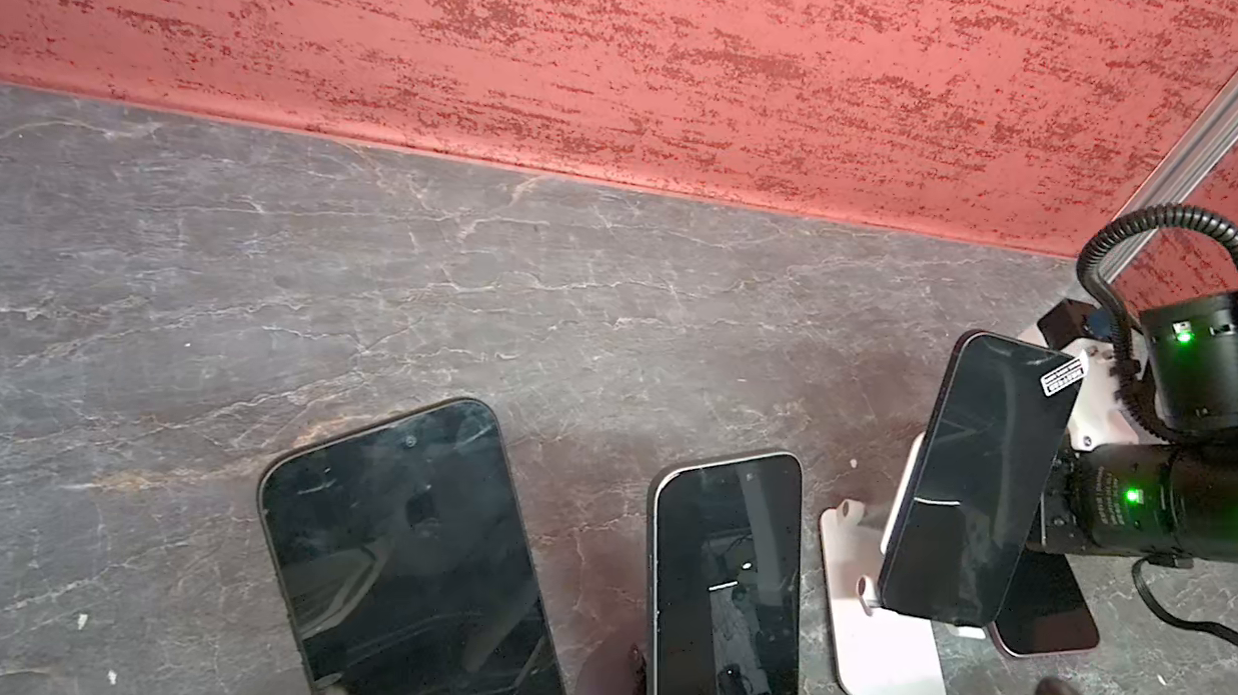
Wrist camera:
[request] From the image, estimate how long the labelled phone at <1008, 393> really is. (Unit: cm)
[reply] 14.6 cm
[request] how far away is the labelled phone at <1008, 393> from the camera in this shot
(Unit: cm)
[reply] 34.0 cm
